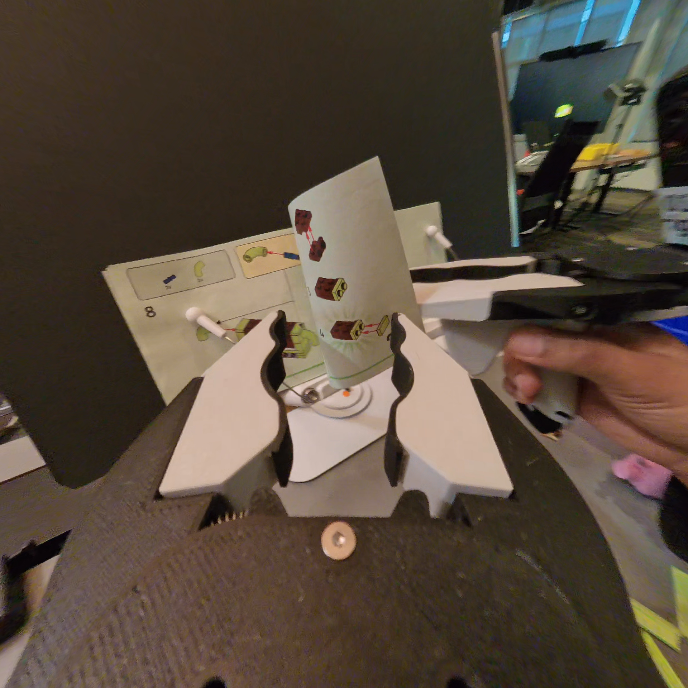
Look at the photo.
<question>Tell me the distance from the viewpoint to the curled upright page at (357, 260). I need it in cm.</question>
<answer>It's roughly 14.2 cm from the lens.</answer>
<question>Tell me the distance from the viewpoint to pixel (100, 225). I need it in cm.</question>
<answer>It's roughly 14.3 cm from the lens.</answer>
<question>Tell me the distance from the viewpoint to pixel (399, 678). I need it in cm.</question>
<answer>It's roughly 3.7 cm from the lens.</answer>
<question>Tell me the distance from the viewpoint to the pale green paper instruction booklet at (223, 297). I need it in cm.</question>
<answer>It's roughly 17.7 cm from the lens.</answer>
